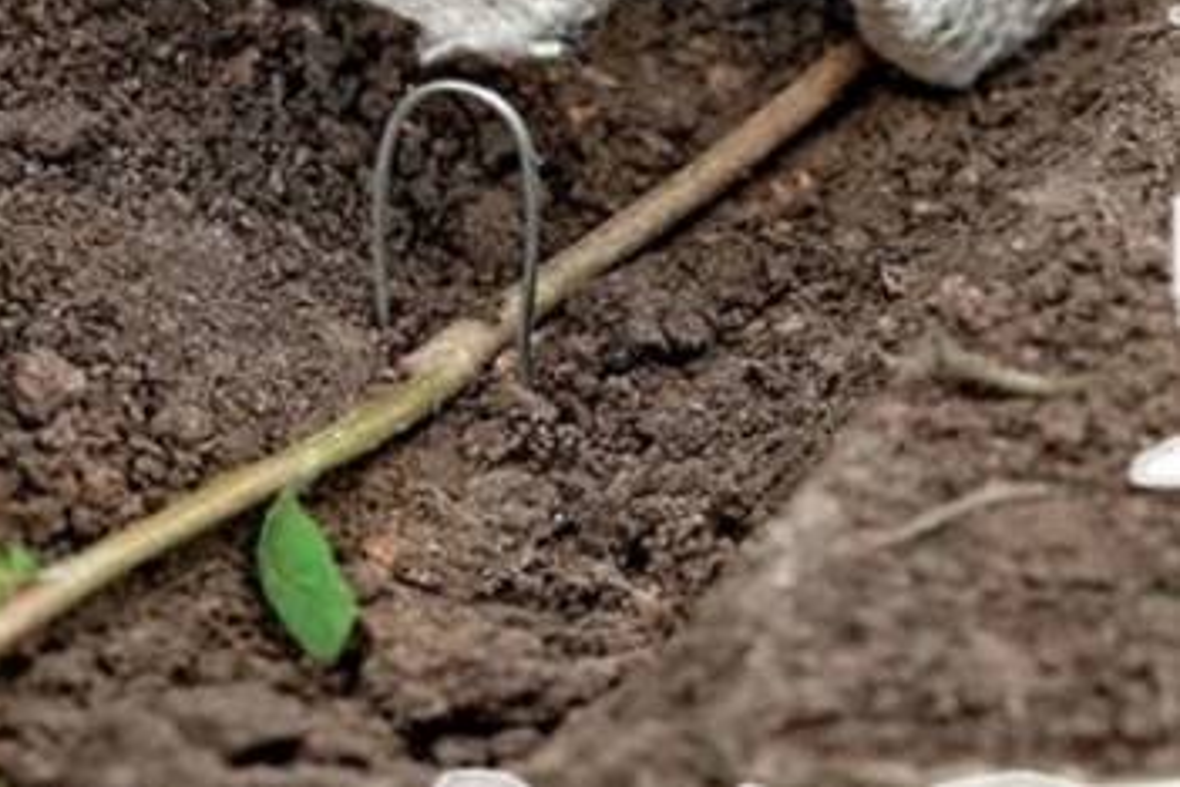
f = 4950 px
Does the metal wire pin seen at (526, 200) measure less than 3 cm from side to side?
Yes.

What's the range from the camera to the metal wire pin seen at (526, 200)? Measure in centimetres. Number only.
57.1

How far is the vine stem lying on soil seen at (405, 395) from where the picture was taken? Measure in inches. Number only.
22.2

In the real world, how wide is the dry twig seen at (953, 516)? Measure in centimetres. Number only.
0.2

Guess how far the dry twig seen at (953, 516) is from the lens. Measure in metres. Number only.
0.494

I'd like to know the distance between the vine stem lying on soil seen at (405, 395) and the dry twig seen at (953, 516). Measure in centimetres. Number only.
8.9

